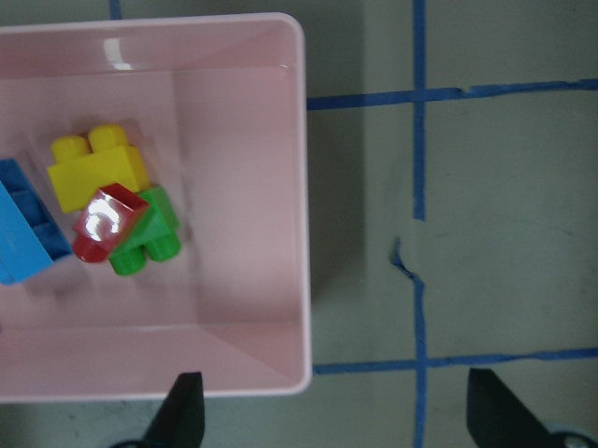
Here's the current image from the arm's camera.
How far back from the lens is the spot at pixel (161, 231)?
roughly 35.9 cm
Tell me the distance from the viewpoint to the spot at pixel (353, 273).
roughly 39.7 cm
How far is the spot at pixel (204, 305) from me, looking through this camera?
roughly 40.0 cm
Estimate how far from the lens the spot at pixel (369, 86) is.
roughly 36.8 cm
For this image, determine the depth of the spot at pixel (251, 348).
roughly 35.8 cm
